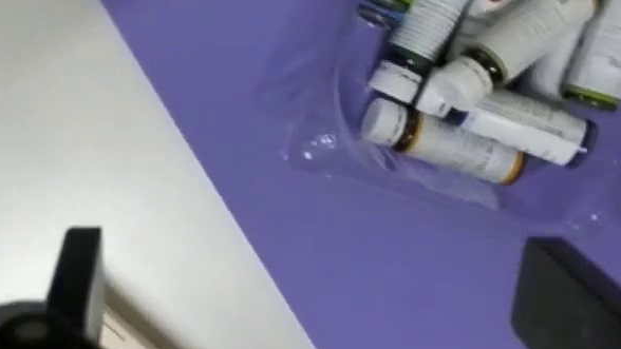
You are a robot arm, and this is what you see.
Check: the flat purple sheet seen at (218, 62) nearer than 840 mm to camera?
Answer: yes
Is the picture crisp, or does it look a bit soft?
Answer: It looks rather soft and blurry, so fine print can't be read.
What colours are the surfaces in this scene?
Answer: There is a purple surface next to a plain whitish one.
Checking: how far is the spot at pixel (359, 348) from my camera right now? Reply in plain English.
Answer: Maybe 437 mm.
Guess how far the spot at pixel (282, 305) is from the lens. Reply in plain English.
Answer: Somewhere near 421 mm.
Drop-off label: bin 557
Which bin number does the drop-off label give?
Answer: The label gives bin 557.
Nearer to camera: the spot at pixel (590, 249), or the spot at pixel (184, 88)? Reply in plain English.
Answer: Closer: the spot at pixel (184, 88)
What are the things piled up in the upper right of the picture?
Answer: Small labelled bottles
